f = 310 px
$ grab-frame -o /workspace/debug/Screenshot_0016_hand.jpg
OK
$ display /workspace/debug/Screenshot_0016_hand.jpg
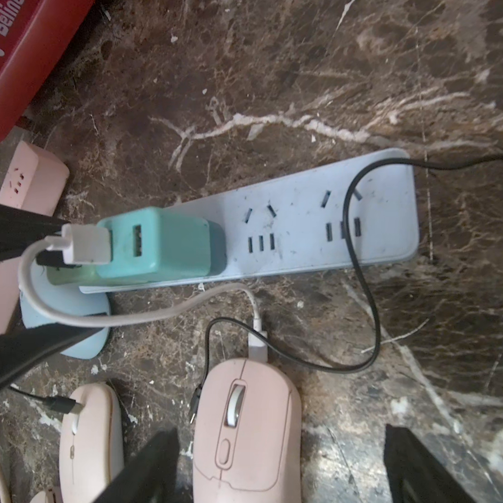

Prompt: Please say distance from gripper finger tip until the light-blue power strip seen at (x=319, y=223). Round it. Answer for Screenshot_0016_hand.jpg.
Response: 9 cm

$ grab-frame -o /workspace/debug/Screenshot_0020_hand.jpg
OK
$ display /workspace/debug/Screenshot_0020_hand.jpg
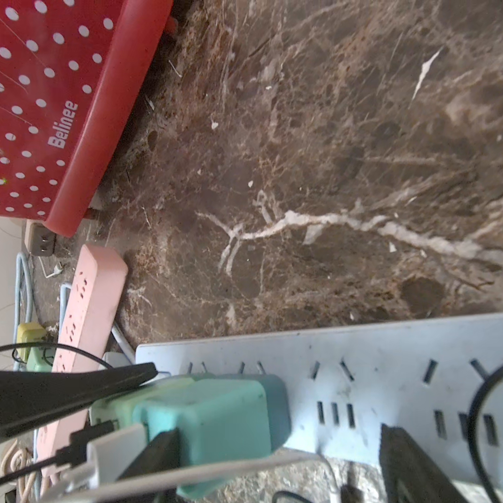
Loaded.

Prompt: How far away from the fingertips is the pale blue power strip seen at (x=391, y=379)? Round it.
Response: 4 cm

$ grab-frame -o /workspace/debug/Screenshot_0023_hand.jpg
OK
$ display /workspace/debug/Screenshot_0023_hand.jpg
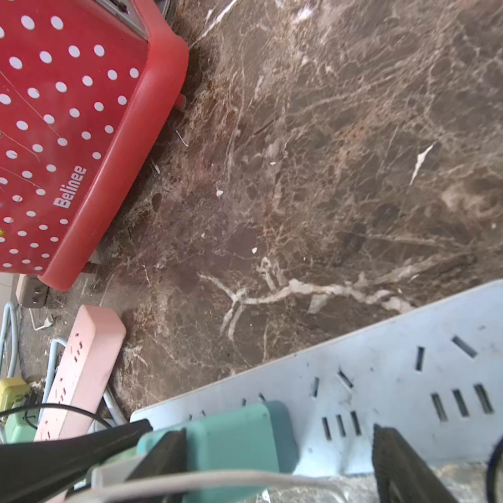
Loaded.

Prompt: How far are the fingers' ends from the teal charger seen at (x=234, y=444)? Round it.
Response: 2 cm

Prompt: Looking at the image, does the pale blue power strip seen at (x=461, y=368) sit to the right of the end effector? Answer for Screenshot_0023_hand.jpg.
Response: yes

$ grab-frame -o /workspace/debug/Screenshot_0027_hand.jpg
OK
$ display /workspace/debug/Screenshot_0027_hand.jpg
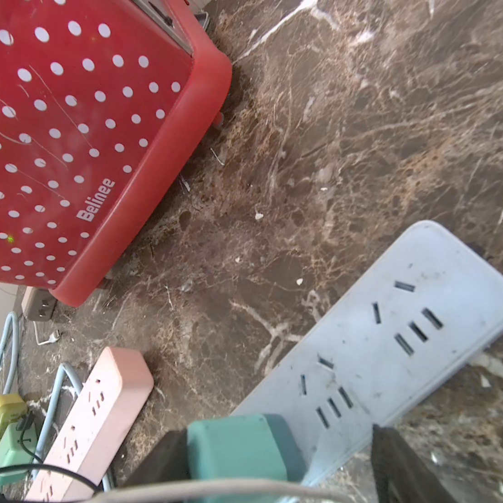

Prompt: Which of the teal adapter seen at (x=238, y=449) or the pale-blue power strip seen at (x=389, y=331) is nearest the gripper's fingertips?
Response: the teal adapter

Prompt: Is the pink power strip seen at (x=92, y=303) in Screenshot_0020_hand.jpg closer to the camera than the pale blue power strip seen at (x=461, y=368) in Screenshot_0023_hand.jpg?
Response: no

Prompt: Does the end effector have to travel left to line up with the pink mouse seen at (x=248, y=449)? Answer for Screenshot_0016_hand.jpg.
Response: yes

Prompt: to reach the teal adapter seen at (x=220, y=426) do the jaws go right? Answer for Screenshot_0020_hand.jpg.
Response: no

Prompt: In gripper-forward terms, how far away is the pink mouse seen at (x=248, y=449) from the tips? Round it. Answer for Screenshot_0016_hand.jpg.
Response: 3 cm

